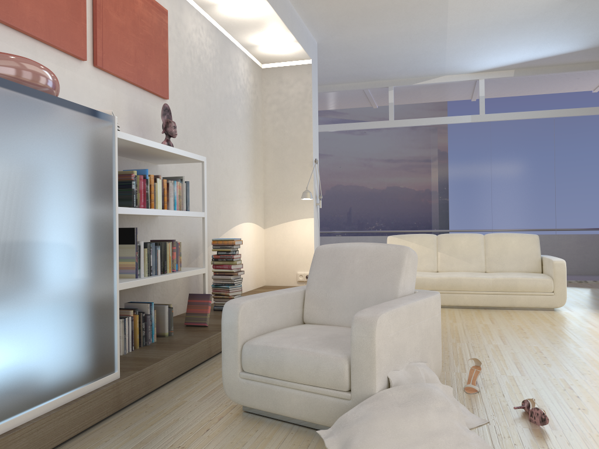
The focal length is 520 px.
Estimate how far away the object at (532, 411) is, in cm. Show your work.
Edge pixels: (522, 401), (548, 423)
Physical span ~ 16.8 cm
Apparent span = sqrt((548 - 522)**2 + (423 - 401)**2) = 34 px
Distance from the camera = focal length * physical span / apparent span = 520 * 16.8 / 34 = 256.9 cm
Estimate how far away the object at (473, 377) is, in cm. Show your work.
Edge pixels: (474, 357), (470, 393)
Physical span ~ 21.3 cm
Apparent span = sqrt((474 - 470)**2 + (393 - 357)**2) = 36 px
Distance from the camera = focal length * physical span / apparent span = 520 * 21.3 / 36 = 307.7 cm
